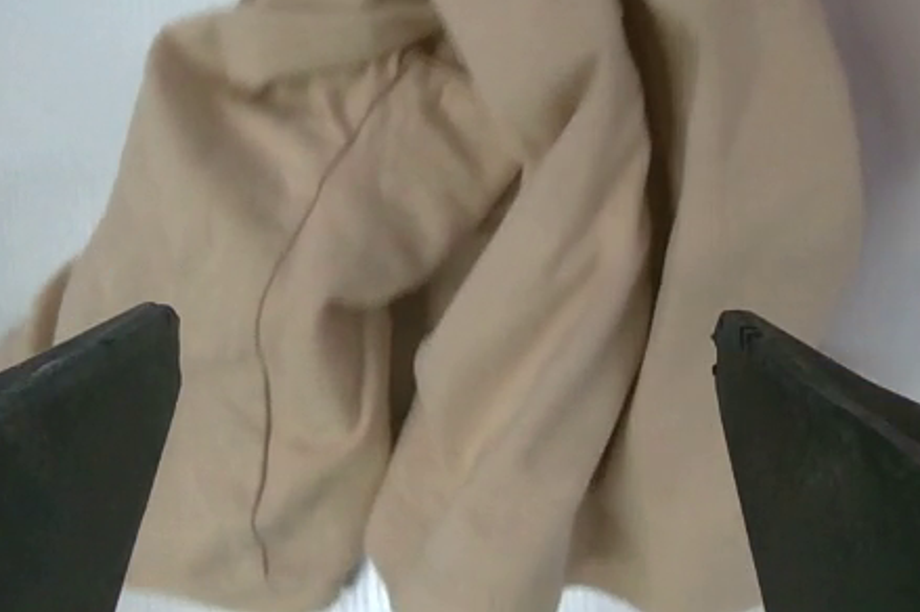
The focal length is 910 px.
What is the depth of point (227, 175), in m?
0.312
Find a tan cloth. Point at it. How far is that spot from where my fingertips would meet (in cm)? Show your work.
Where the fingertips would meet: at (442, 328), depth ≈ 14.9 cm
Tan cloth: at (501, 112), depth ≈ 28.0 cm
Forward = object depth - fingertip depth = 28.0 - 14.9 = 13.1 cm
Right of the fingertips ≈ 1.3 cm
Down from the fingertips ≈ -5.0 cm
Straight-line distance = √(forward² + right² + down²) = √(13.1² + 1.3² + (-5.0)²) = 14.1 cm
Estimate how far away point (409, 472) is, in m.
0.311
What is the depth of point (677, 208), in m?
0.256
